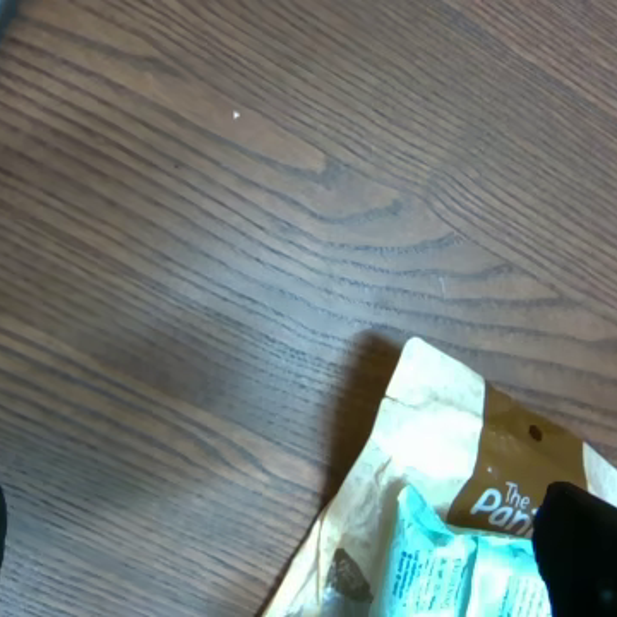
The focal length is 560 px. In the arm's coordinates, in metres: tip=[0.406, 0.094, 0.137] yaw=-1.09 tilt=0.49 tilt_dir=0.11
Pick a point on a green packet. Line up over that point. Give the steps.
Green packet: at (458, 573)
Where the gripper would land: (196, 385)
Offset right in the image ~ 0.089 m
Offset up in the image ~ -0.060 m
Image right, in the arm's axes = (cos(yaw), sin(yaw)) = (cos(-1.09), sin(-1.09)) = (0.462, -0.887)
Image up, in the arm's axes = (-sin(yaw), cos(yaw)) = (0.887, 0.462)
Move = offset right * image right + offset up * image up = 0.089 * (0.462, -0.887) + (-0.060) * (0.887, 0.462) = (-0.012, -0.107) m
Goal = tip + move = (0.406, 0.094) + (-0.012, -0.107) = (0.394, -0.013) m
Length of the move = sqrt((-0.012)**2 + (-0.107)**2) = 0.108 m
Lined up before moving (within 0.02 m)? 0.108 >= 0.02, so no
